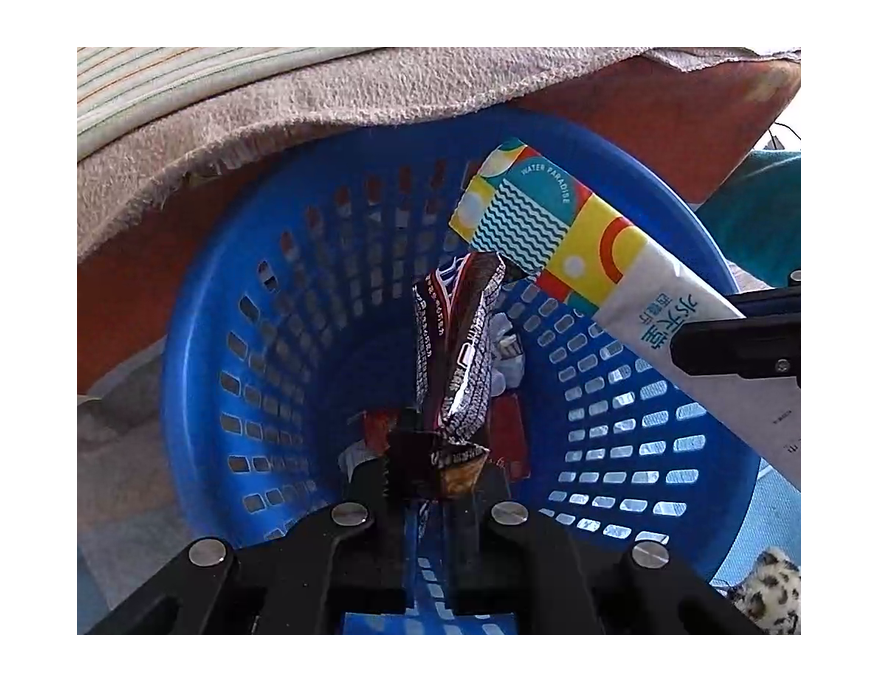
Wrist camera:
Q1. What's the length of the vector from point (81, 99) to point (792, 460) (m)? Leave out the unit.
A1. 0.287

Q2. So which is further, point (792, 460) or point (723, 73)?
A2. point (723, 73)

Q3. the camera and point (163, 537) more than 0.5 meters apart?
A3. No.

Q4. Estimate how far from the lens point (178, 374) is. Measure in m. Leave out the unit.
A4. 0.138

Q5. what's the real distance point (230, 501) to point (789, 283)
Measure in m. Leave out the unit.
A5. 0.212

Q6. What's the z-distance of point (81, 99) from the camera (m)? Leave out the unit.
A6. 0.097

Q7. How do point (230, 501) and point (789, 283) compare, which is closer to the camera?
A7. point (789, 283)

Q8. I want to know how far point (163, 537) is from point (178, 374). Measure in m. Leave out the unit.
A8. 0.296

